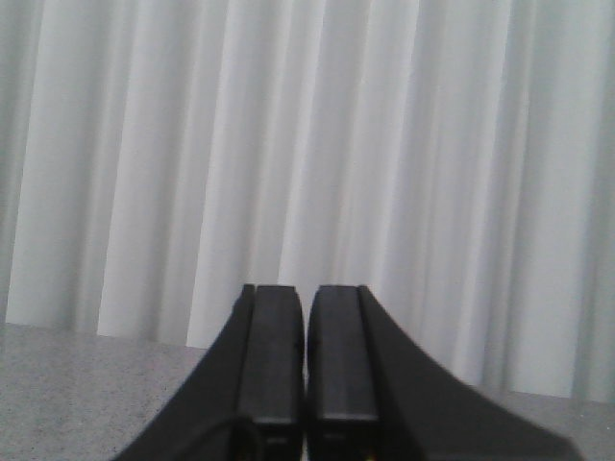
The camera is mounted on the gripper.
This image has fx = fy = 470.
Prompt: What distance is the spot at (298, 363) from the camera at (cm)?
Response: 8.7cm

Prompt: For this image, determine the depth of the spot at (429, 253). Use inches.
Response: 29.1in

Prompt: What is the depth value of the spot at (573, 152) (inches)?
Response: 28.2in

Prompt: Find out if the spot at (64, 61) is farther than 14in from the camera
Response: yes

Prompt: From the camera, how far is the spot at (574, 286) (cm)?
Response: 70.5cm

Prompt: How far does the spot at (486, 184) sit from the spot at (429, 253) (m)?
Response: 0.135m

